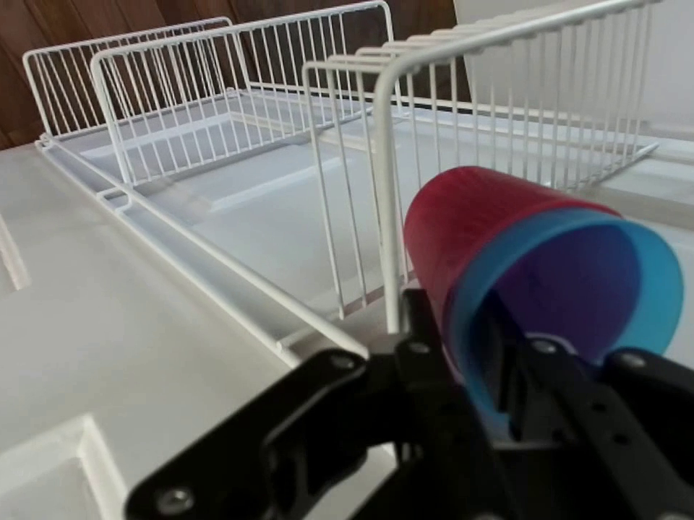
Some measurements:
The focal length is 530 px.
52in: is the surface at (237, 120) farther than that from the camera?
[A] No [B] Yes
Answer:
A
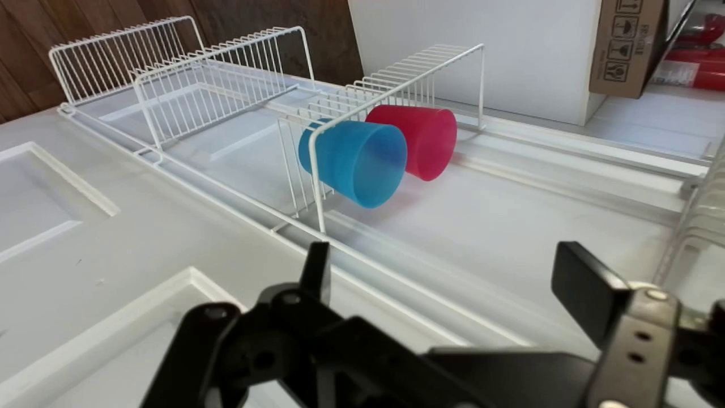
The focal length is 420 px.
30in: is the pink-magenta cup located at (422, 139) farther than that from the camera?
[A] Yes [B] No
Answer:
B
